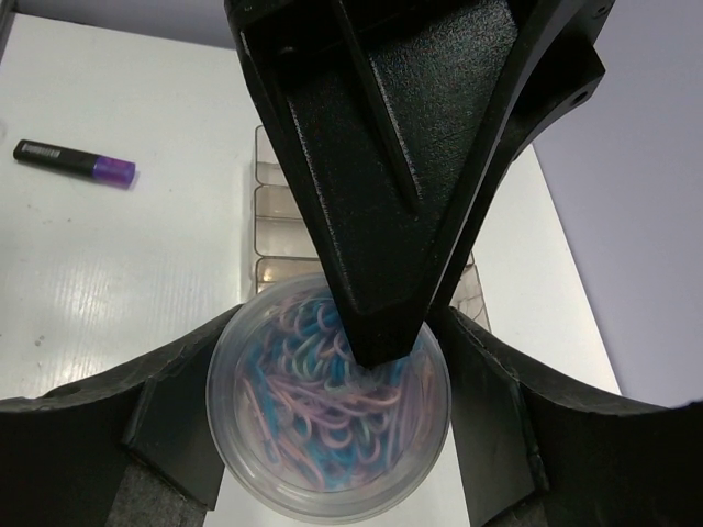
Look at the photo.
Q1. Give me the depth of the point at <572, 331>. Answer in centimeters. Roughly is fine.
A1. Approximately 54 cm.

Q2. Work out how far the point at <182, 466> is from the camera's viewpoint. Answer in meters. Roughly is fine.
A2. Somewhere near 0.09 m.

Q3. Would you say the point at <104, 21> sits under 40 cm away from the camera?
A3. no

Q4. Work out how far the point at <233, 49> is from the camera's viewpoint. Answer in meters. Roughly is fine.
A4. The point at <233, 49> sits about 0.57 m away.

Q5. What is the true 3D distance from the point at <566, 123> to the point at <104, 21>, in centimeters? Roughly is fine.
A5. That's roughly 64 cm.

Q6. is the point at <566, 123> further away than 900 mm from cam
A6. no

